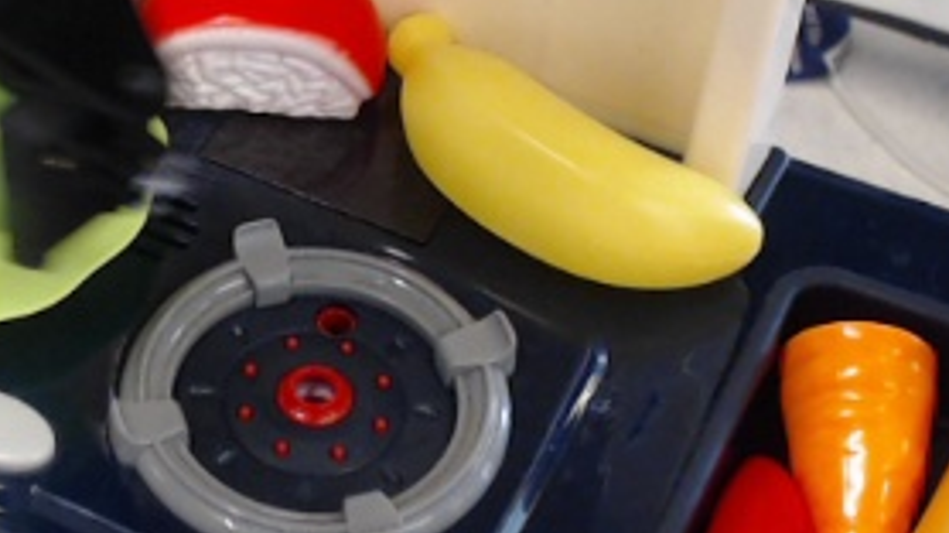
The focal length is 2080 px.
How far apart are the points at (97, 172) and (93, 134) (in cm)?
1.1
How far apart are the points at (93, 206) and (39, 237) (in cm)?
1.5
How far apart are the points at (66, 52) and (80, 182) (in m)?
0.028
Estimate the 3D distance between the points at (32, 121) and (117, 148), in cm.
1.6
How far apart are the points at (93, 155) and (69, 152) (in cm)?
0.8
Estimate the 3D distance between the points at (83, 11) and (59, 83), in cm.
1.4
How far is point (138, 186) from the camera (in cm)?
36.8
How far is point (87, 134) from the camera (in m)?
0.367
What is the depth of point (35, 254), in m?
0.403
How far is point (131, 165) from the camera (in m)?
0.366
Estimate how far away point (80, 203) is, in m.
0.380
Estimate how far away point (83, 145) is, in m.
0.368
